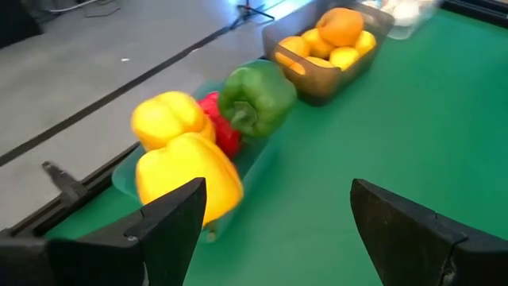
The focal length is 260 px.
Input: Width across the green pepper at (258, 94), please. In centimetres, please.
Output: 7.3 cm or so.
